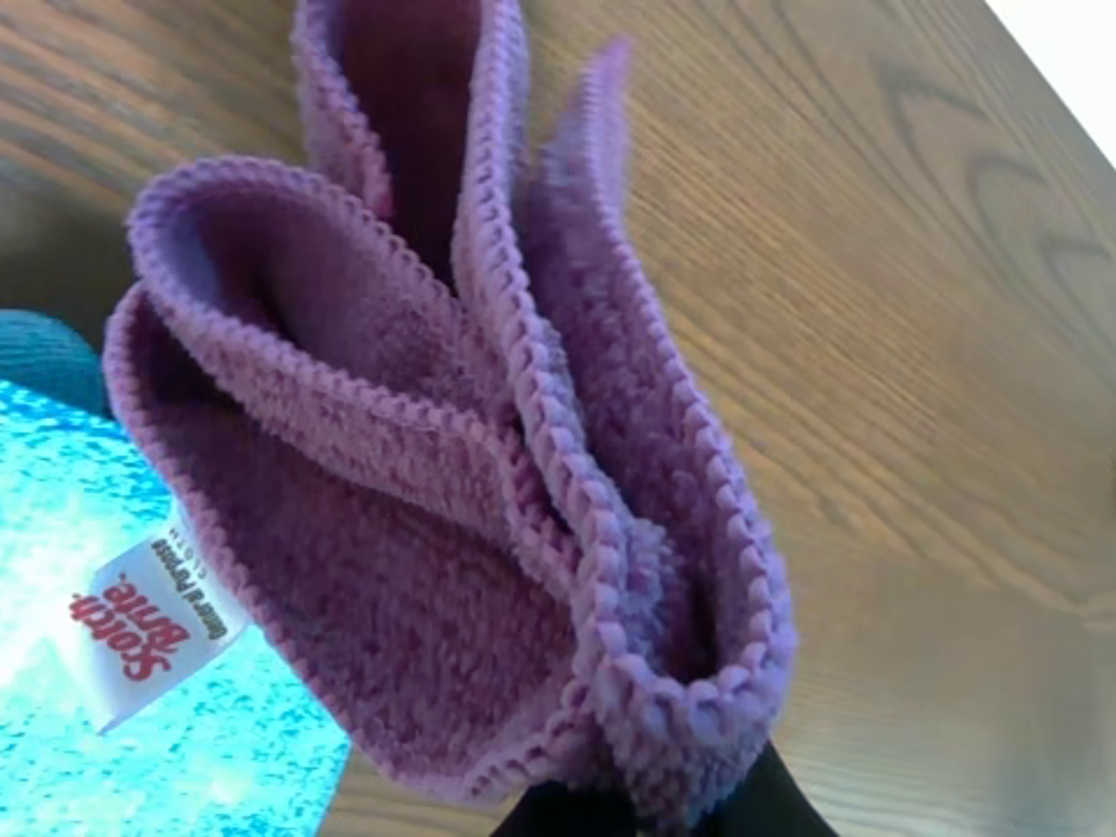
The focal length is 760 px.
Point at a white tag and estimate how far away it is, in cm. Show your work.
Pixel: (154, 619)
Edge pixels: (102, 567), (181, 682)
Apparent span = √((181 - 102)² + (682 - 567)²) = 140 px
Actual span ≈ 3.3 cm
Distance from the camera = focal length · actual span / apparent span = 760 · 3.3 / 140 = 17.9 cm
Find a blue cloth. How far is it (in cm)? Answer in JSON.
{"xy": [29, 489], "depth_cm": 15.4}
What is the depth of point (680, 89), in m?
0.346
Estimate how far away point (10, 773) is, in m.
0.165
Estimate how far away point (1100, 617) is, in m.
0.634
